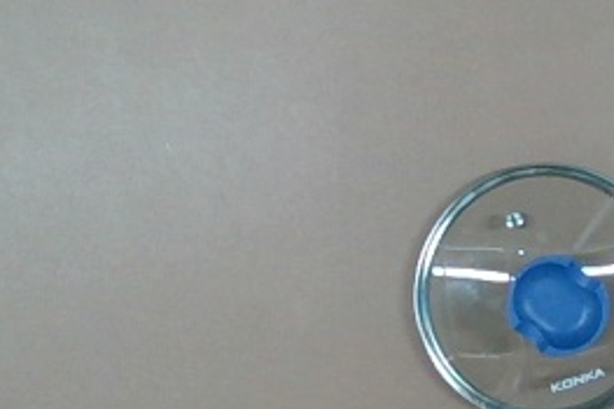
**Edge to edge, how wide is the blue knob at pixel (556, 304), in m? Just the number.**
0.063

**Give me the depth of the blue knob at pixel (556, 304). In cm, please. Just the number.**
54.7

